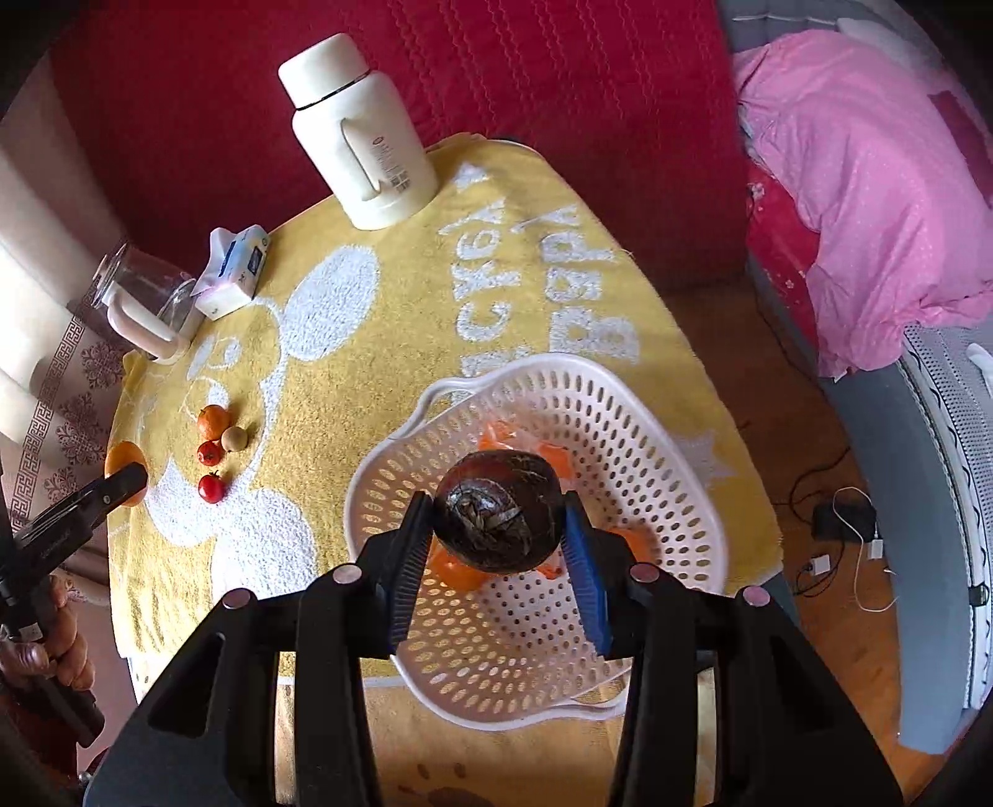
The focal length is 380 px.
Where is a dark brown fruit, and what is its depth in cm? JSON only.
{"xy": [498, 503], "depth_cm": 10.8}
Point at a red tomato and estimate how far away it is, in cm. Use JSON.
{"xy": [211, 491], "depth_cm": 29.9}
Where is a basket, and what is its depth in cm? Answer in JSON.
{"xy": [498, 657], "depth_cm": 19.2}
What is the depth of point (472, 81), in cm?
62.5
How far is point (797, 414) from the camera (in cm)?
81.6
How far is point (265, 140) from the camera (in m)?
0.626
